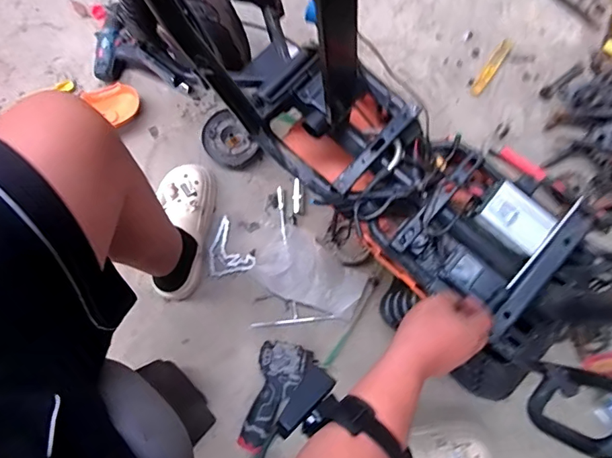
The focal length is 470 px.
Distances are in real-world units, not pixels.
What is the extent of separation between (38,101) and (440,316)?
48.5 centimetres

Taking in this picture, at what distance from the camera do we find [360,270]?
1001 mm

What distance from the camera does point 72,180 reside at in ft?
1.680

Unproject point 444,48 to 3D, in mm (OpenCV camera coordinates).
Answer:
(333, -433, 1118)

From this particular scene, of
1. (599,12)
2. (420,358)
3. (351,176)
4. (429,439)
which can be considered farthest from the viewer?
(599,12)

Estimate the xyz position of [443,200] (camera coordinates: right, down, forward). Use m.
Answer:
(0.211, -0.044, 0.716)

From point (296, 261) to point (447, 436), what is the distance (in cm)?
44.7

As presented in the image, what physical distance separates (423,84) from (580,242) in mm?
561

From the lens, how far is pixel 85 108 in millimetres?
500

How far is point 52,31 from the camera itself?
3.824 ft

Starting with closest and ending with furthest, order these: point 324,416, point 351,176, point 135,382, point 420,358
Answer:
point 324,416 → point 420,358 → point 135,382 → point 351,176

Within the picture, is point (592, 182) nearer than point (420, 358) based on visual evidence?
No

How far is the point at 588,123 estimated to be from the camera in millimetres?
1028

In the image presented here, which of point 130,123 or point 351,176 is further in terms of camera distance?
point 130,123

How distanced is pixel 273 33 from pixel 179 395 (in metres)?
0.668

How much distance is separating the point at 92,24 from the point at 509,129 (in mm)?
1039

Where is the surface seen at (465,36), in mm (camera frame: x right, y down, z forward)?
(384, -463, 1120)

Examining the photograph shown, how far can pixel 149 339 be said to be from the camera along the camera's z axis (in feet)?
3.299

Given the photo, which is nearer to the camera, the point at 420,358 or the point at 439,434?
the point at 420,358

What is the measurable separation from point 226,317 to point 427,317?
591 mm

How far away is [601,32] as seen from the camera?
1.119 m

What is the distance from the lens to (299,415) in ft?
1.441

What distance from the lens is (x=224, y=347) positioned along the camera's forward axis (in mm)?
1002
